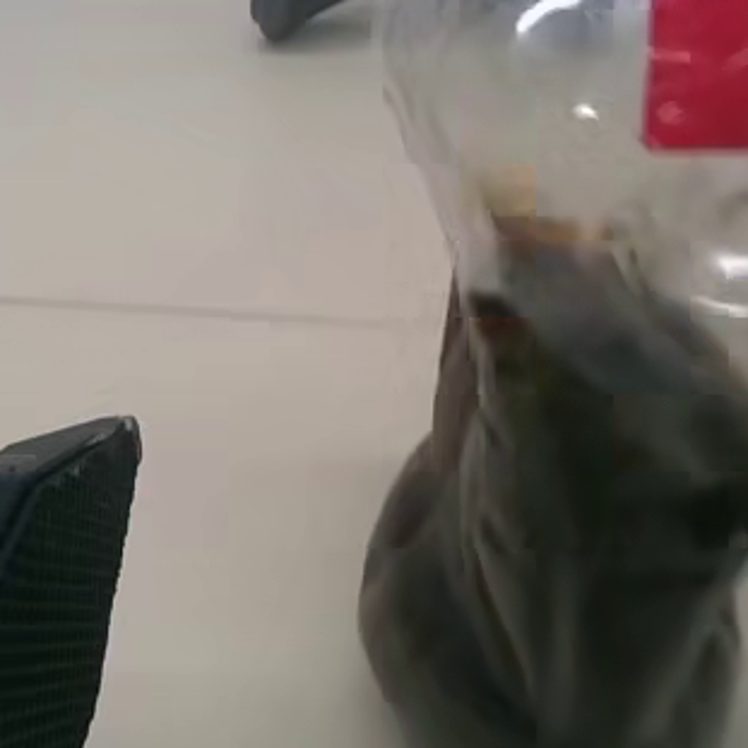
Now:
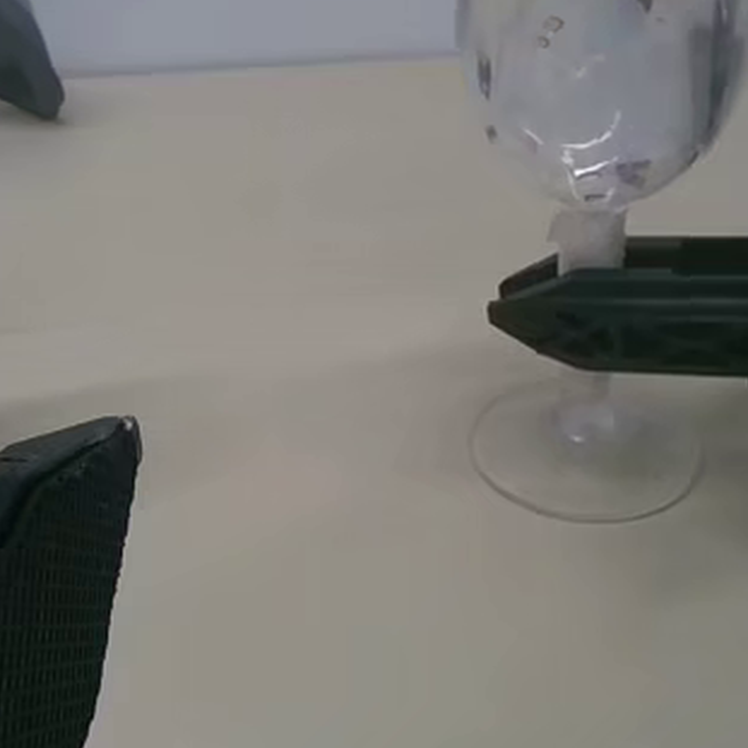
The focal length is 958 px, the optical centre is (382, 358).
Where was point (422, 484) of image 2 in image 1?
out of view
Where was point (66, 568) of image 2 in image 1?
on the gripper
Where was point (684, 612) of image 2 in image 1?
out of view
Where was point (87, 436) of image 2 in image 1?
on the gripper
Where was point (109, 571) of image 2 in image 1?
on the gripper
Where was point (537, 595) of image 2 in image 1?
out of view
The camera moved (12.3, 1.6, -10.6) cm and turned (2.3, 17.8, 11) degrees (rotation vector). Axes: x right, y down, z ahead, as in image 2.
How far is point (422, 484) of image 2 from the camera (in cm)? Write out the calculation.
Match in image 1: out of view, so can't triangulate
Estimated depth ≈ 28.7 cm
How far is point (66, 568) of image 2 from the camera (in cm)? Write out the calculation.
Match in image 1: it moves with the camera, so can't triangulate
Estimated depth ≈ 8.0 cm
